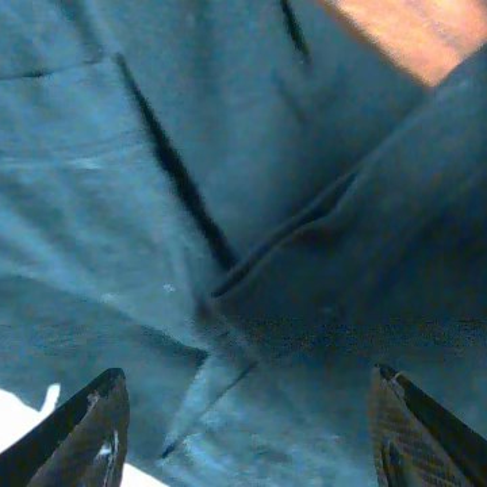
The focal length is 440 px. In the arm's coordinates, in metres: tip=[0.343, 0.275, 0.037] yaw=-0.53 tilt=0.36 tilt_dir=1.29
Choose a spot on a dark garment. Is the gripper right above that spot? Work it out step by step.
Dark garment: pixel (154, 190)
Where the gripper would land: (257, 341)
Error right in the picture ≈ -0.032 m
Error up in the picture ≈ 0.047 m
Picture right, in the arm's axes = (cos(yaw), sin(yaw)) = (cos(-0.53), sin(-0.53)) = (0.863, -0.506)
Picture up, in the arm's axes = (-sin(yaw), cos(yaw)) = (0.506, 0.863)
Move = error right × picture right + error up × picture up = -0.032 × (0.863, -0.506) + 0.047 × (0.506, 0.863) = (-0.004, 0.057) m
New position = tip + move = (0.343, 0.275) + (-0.004, 0.057) = (0.339, 0.332) m
Distance to move = √((-0.004)² + 0.057²) = 0.057 m
Lined up (within 0.02 m)? 0.057 ≥ 0.02, so no
